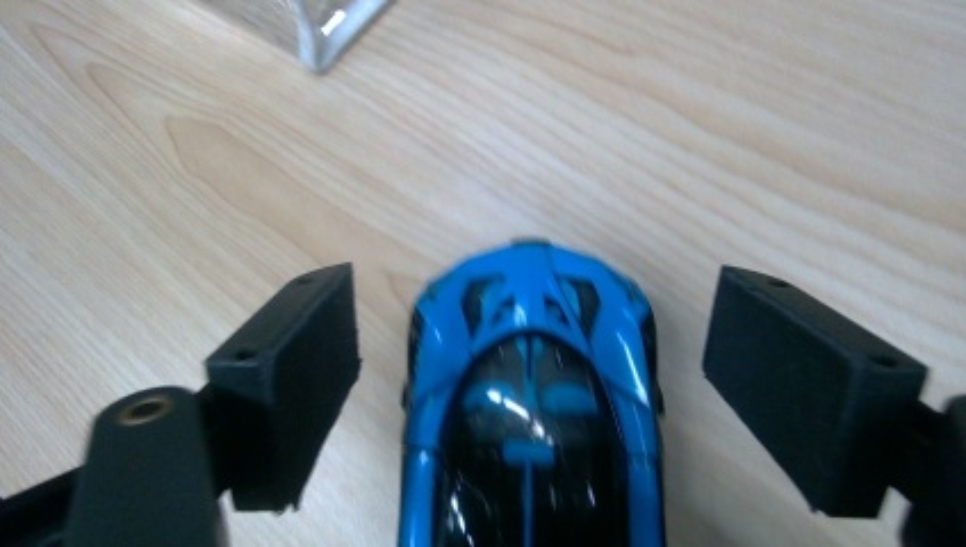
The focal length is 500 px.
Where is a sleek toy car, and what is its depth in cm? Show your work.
Pixel: (531, 393)
Edges: (404, 393), (659, 393)
Apparent span = 659 - 404 = 255 px
Physical span ≈ 6.6 cm
Depth = focal length · physical span / apparent span = 500 · 6.6 / 255 = 12.9 cm
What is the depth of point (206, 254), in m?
0.18
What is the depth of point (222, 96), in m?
0.21
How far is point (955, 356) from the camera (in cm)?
14.1
